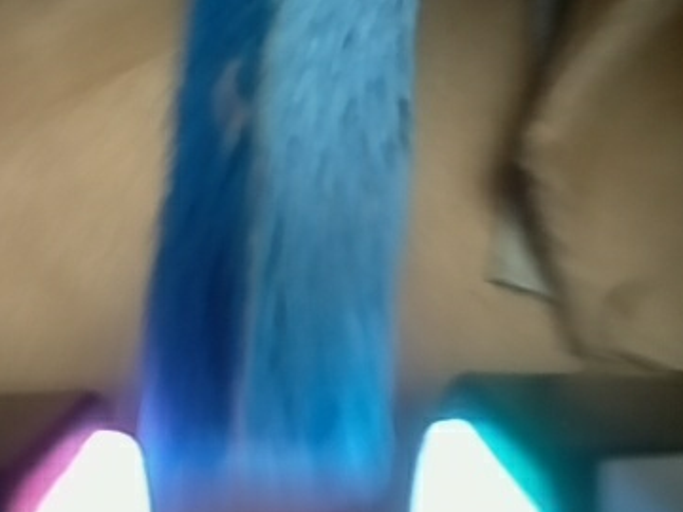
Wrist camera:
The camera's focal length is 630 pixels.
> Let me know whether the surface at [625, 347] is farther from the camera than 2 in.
yes
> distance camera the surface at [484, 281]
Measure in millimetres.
roughly 90 mm
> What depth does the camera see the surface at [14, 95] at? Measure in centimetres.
roughly 7.6 cm
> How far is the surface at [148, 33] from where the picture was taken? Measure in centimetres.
roughly 8.2 cm
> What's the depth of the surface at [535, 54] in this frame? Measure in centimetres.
roughly 9.4 cm
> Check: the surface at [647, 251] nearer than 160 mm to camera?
yes
